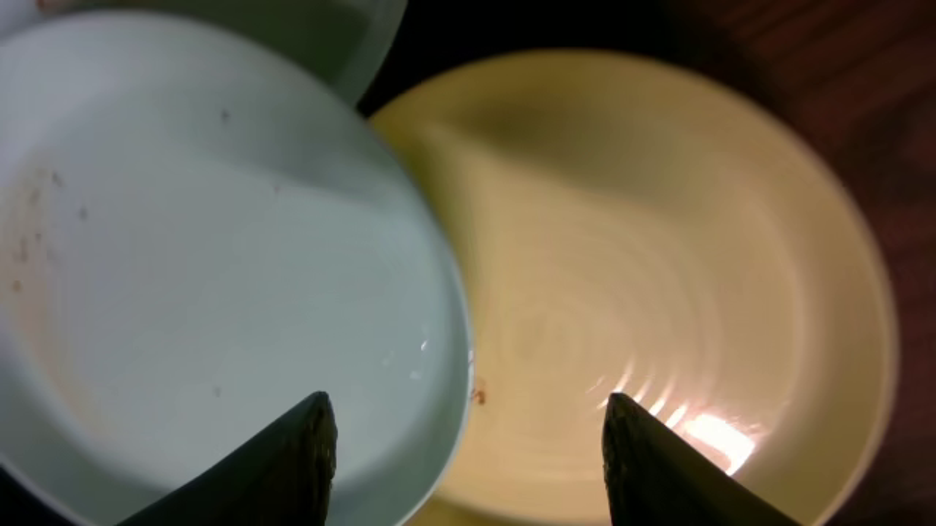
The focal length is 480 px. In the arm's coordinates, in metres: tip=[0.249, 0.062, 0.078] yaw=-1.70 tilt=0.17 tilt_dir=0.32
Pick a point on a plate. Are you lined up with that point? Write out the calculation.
Plate: at (667, 254)
Spot straight below the gripper: (480, 297)
Offset right in the image ≈ 0.062 m
Offset up in the image ≈ 0.018 m
Image right, in the arm's axes = (cos(yaw), sin(yaw)) = (cos(-1.70), sin(-1.70)) = (-0.129, -0.992)
Image up, in the arm's axes = (-sin(yaw), cos(yaw)) = (0.992, -0.129)
Move = offset right × image right + offset up × image up = 0.062 × (-0.129, -0.992) + 0.018 × (0.992, -0.129) = (0.010, -0.064) m
Goal = tip + move = (0.249, 0.062) + (0.010, -0.064) = (0.259, -0.002) m
Distance to move = √(0.010² + (-0.064)²) = 0.065 m
Lined up (within 0.02 m)? 0.065 ≥ 0.02, so no
